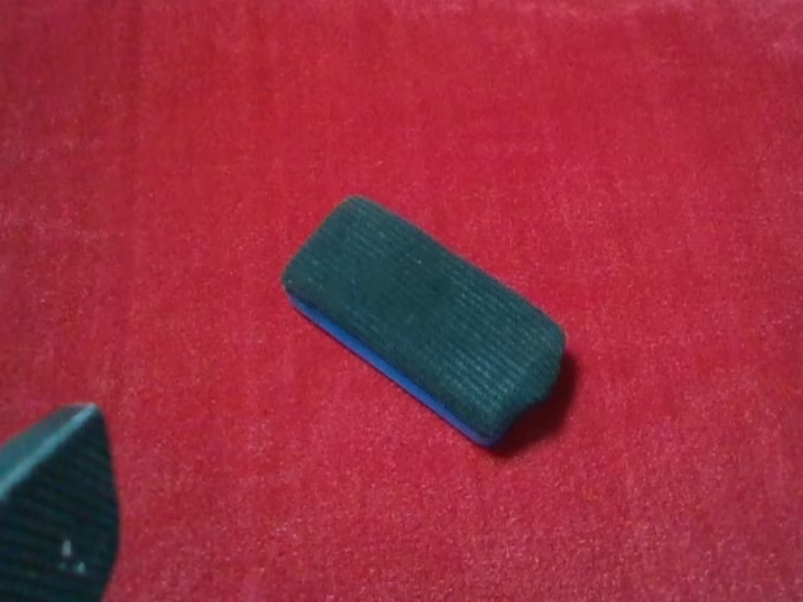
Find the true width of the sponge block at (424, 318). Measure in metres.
about 0.055 metres
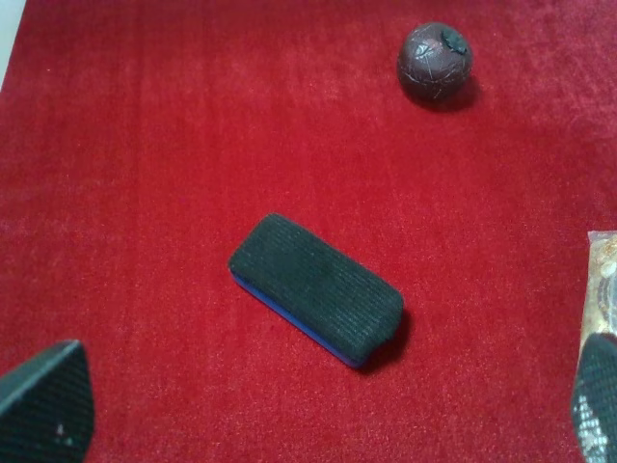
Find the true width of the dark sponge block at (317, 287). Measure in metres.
about 0.055 metres
